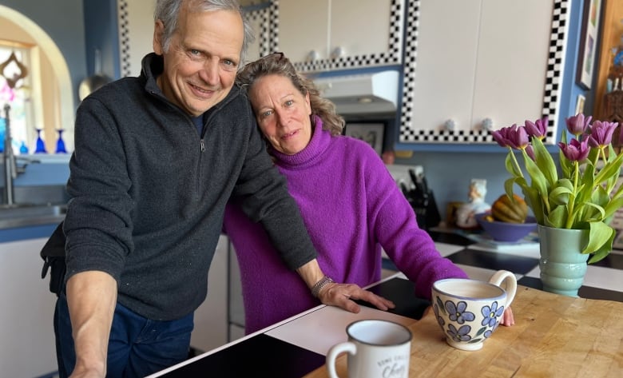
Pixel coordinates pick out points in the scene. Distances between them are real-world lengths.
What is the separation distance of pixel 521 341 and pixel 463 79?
1.29m

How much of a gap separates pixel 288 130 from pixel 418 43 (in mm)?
1053

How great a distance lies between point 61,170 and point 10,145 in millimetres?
538

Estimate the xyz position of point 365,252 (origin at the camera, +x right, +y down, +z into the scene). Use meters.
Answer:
(0.13, 0.16, 1.04)

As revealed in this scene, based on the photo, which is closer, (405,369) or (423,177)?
(405,369)

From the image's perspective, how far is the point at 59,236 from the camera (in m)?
0.90

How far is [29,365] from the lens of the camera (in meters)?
1.77

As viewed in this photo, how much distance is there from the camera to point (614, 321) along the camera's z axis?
2.39ft

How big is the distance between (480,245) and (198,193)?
44.9 inches

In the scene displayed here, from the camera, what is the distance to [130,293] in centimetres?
88

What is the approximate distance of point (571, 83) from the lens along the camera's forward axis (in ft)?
4.92

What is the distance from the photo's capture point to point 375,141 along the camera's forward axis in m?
2.26

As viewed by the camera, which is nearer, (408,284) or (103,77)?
(408,284)

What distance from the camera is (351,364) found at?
474 mm

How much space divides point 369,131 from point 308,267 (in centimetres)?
144

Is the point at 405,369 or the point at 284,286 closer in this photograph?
the point at 405,369

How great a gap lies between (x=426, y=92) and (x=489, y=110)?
10.6 inches

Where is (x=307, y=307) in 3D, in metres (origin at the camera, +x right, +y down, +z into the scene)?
(-0.01, 0.29, 1.01)

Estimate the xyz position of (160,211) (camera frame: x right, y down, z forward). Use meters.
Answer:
(-0.30, 0.05, 0.84)

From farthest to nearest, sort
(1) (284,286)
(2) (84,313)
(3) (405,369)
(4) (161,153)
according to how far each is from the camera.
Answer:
(1) (284,286) → (4) (161,153) → (2) (84,313) → (3) (405,369)

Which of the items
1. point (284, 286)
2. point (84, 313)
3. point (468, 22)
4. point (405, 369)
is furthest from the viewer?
point (468, 22)

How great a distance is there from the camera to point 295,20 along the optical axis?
2084 mm

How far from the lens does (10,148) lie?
2316 mm
